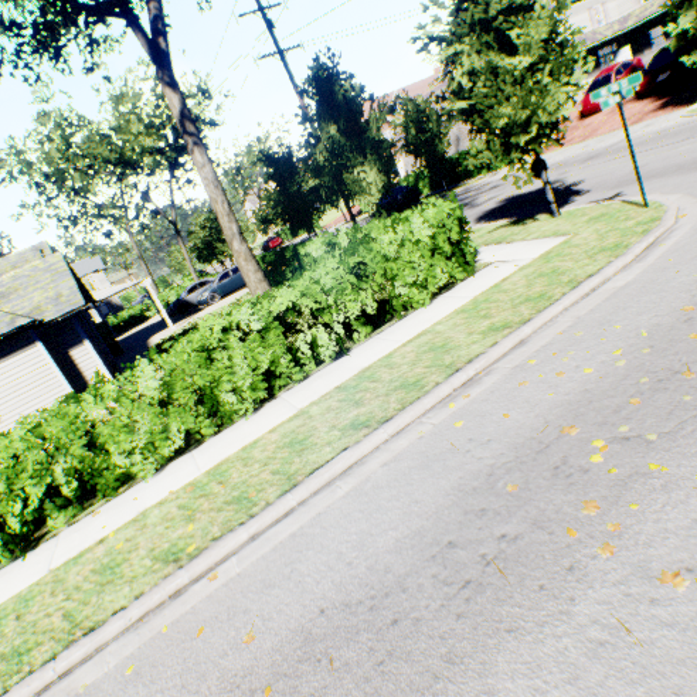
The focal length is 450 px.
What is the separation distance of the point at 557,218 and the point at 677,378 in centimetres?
796

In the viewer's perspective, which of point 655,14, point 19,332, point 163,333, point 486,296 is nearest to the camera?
point 486,296

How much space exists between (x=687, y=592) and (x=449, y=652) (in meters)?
1.47

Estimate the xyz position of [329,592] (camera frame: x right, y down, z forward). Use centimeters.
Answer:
(-17, 205, 395)

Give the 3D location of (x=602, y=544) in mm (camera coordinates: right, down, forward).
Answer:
(1763, 1352, 3290)

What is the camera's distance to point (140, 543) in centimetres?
578

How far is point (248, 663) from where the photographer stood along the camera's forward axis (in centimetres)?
367

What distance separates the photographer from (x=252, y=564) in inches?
185

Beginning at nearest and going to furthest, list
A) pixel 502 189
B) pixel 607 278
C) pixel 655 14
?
pixel 607 278
pixel 502 189
pixel 655 14

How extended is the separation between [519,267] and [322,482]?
6.26 metres

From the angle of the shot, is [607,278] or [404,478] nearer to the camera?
[404,478]

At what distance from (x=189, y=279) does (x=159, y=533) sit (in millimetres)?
47793

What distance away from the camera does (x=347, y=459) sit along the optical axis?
5522 millimetres

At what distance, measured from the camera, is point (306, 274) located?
8837 millimetres

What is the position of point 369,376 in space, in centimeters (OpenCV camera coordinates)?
(33, 43, 746)

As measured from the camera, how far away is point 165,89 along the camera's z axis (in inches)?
505

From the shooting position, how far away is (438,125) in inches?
1065

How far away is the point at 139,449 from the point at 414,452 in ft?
15.8

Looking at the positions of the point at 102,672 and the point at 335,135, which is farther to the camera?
the point at 335,135

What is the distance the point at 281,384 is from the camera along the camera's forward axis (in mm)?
8551

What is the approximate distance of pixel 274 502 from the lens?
5332mm

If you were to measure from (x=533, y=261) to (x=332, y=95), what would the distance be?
441 inches

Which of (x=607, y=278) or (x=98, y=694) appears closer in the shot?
(x=98, y=694)
